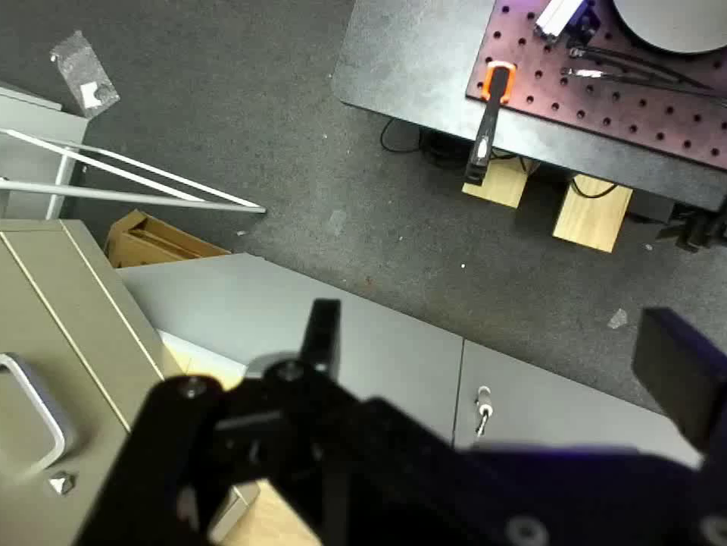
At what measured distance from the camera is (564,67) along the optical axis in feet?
1.880

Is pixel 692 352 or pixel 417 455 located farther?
pixel 692 352

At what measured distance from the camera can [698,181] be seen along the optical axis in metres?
0.561

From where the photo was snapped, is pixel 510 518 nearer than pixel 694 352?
Yes

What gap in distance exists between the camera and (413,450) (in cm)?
8.6

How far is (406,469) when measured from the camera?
3.23 inches

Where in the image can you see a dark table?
(400, 69)

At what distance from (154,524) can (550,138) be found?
23.10 inches

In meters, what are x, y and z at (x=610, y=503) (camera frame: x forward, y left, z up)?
(0.084, -0.038, -0.035)

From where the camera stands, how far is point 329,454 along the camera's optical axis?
0.094m

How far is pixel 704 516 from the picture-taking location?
71 millimetres

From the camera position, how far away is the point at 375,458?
0.085 metres

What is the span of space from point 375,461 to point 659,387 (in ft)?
0.320

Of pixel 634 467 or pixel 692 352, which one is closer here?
pixel 634 467

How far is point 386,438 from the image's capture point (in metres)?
0.089

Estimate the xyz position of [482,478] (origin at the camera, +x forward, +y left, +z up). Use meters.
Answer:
(0.077, -0.017, -0.029)
